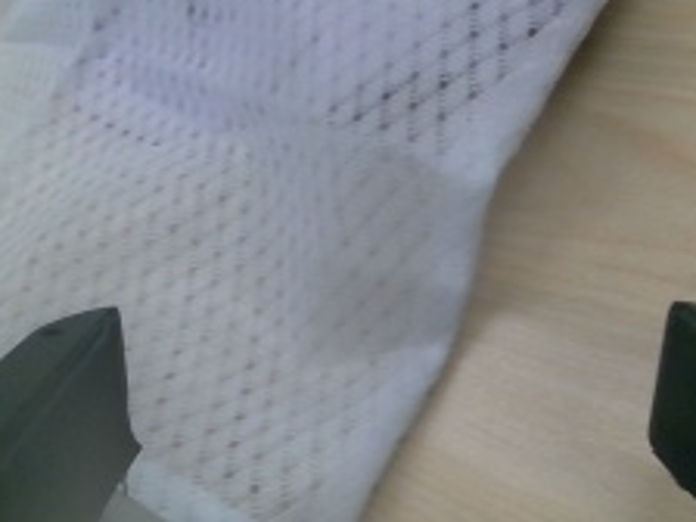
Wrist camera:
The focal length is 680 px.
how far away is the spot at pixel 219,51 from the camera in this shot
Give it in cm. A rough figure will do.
20 centimeters

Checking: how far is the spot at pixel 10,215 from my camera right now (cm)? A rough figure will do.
23 centimeters

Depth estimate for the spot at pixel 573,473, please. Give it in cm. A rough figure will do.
14 centimeters

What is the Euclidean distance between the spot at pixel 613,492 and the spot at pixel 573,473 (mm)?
8 millimeters

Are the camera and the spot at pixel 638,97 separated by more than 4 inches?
Yes

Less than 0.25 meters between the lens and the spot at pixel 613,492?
Yes

